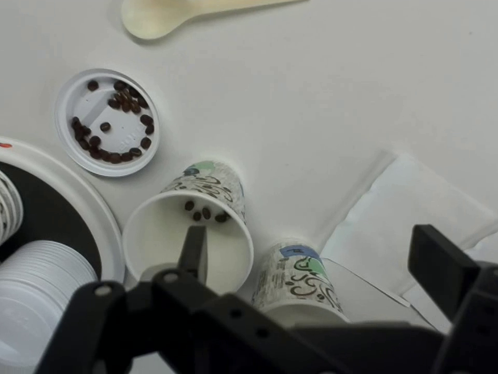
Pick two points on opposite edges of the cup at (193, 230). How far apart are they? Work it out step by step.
Real span ≈ 8.3 cm
Opposite edges: (122, 243), (245, 221)
Apparent span = sqrt((245 - 122)^2 + (243 - 221)^2) = 125 px
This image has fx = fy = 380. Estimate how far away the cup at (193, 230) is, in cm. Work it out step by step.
Distance from the camera = focal length * real span / apparent span = 380 * 8.3 / 125 = 25.2 cm
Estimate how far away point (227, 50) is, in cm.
30.9
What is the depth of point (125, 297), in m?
0.108
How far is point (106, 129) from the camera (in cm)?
33.7
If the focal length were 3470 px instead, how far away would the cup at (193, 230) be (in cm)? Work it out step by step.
Distance from the camera = focal length * real span / apparent span = 3470 * 8.3 / 125 = 230.4 cm
